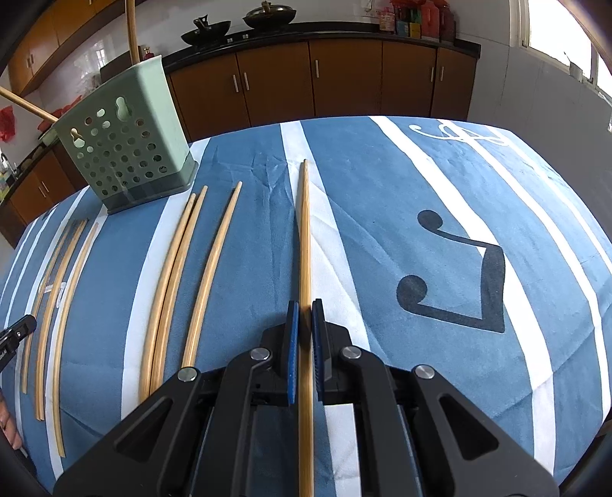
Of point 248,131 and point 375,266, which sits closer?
point 375,266

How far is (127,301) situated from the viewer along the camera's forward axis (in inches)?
5.60

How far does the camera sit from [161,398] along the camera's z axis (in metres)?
0.052

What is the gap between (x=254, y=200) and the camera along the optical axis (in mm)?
198

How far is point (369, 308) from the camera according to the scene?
0.130m

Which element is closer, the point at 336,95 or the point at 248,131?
the point at 248,131

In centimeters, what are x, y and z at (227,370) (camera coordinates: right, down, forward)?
(-2.6, 4.1, 6.9)

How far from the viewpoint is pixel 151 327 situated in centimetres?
12.5

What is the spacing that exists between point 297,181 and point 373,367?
17.4cm

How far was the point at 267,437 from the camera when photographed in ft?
0.292

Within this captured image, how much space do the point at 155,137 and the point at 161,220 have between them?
0.081 meters

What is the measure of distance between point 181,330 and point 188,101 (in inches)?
53.72

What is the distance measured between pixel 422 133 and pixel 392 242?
0.707 feet

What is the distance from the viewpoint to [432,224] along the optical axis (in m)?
0.167

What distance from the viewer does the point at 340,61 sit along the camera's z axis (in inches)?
38.43

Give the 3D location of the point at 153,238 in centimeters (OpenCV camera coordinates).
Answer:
(-13.8, -0.9, 18.2)

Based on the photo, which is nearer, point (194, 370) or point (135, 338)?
point (194, 370)

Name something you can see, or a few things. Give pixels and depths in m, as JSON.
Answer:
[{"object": "cloth", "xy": [477, 183], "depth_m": 0.199}]
